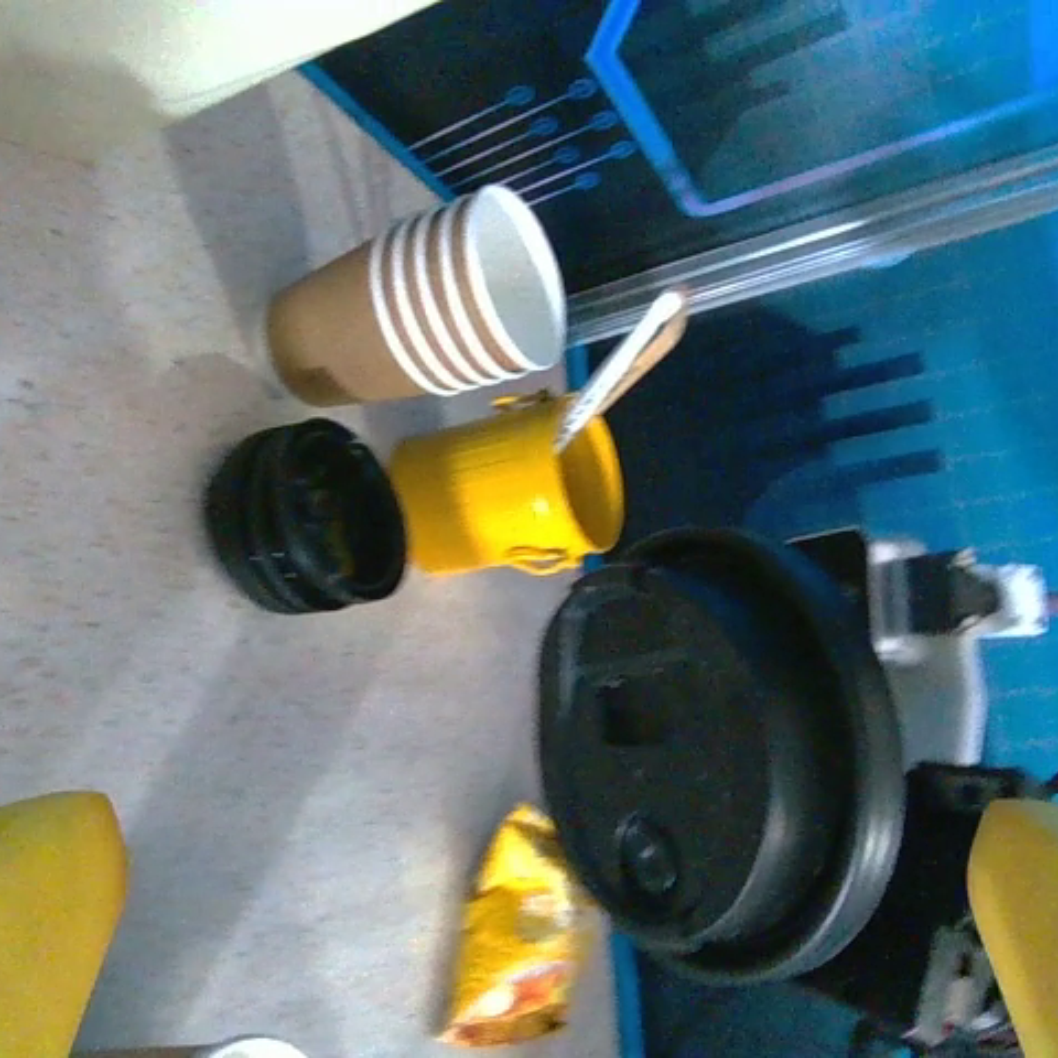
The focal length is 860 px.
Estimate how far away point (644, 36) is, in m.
0.553
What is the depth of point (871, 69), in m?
0.590
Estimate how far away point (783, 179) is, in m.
0.699
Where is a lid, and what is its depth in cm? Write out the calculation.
Position in the image: (719, 752)
Edge pixels: (722, 532), (722, 984)
Span in the image = 984 − 532 = 452 px
Real span ≈ 8.4 cm
Distance from the camera = focal length × real span / span in the image = 860 × 8.4 / 452 = 16.0 cm
